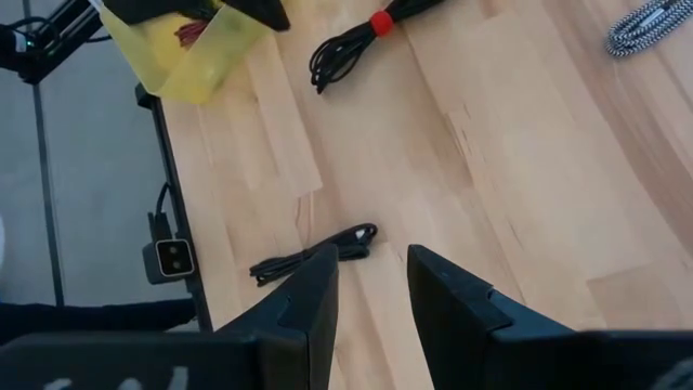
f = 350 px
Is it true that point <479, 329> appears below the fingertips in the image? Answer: yes
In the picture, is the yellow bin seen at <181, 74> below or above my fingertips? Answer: above
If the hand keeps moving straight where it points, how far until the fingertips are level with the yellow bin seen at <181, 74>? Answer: approx. 0.334 metres
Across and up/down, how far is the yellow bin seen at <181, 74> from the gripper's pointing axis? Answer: left: 0.200 metres, up: 0.048 metres
